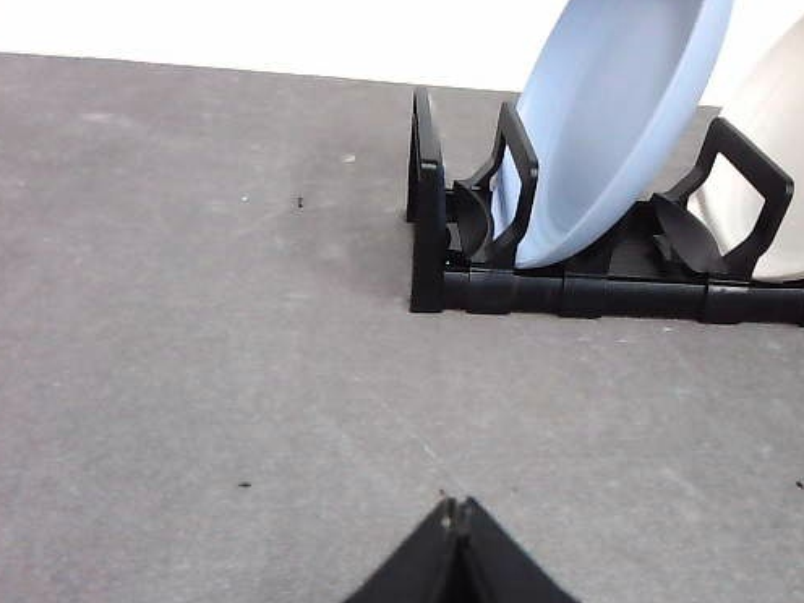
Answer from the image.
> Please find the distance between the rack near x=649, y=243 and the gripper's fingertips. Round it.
About 37 cm.
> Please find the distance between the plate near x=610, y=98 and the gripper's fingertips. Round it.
About 34 cm.
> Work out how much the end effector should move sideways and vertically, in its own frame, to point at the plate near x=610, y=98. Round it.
8 cm right; 7 cm up.
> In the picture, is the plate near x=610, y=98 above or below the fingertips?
Above.
